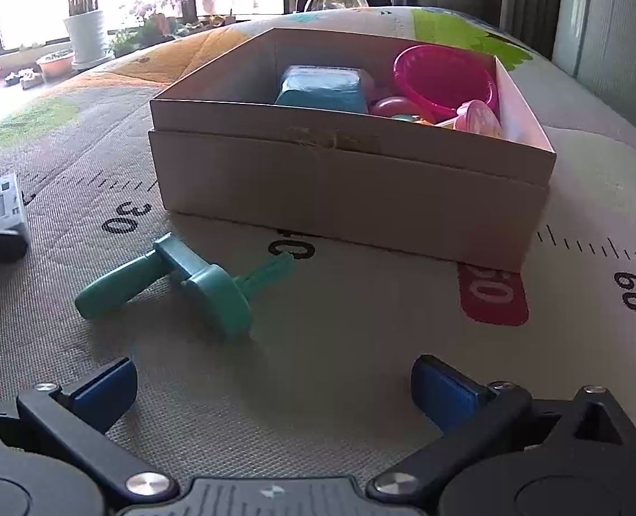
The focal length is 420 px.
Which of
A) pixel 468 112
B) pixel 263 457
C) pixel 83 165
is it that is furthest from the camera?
pixel 83 165

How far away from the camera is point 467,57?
298 mm

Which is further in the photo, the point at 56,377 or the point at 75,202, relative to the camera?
the point at 75,202

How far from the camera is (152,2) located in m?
2.010

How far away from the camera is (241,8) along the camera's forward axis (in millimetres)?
2410

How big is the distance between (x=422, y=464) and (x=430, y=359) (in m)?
0.067

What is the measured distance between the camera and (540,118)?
33.9cm

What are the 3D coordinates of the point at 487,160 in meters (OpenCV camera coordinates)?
(0.073, -0.041, 0.167)

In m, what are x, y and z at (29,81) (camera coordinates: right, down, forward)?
(-1.948, -1.233, 2.207)

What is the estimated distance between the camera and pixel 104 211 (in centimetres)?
22.4

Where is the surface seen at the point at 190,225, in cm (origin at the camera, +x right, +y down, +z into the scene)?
(-6.7, -1.7, 21.6)

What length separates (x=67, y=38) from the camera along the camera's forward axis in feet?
7.889

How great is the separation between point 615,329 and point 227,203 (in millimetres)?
213

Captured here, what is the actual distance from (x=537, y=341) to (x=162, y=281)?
17.1cm

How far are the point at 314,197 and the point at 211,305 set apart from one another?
0.261 feet

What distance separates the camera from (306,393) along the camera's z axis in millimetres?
145

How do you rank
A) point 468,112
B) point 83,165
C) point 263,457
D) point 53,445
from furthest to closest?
point 83,165
point 468,112
point 263,457
point 53,445

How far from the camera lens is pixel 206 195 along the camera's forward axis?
21.2cm

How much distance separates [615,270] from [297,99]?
228mm

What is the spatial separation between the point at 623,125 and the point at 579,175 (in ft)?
0.521

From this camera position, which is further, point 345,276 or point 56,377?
point 345,276

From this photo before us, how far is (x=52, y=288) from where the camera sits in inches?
6.91

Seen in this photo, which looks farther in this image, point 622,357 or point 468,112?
point 468,112
